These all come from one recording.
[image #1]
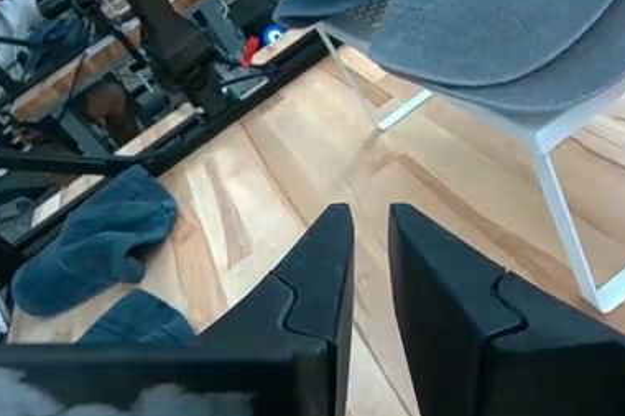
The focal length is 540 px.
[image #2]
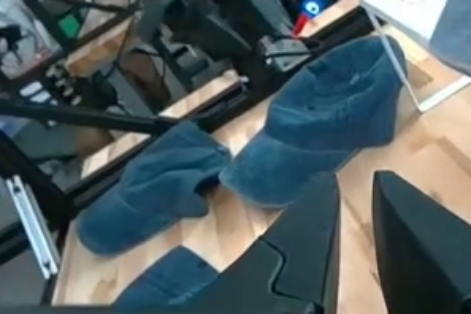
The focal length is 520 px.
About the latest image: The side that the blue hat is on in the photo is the right.
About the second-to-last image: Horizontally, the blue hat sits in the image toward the left.
